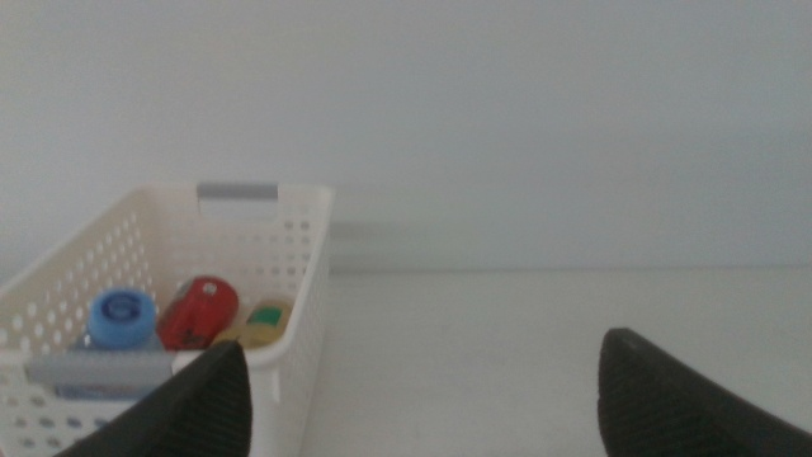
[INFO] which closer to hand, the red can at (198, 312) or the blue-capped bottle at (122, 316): the blue-capped bottle
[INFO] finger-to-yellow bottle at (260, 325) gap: 14.6in
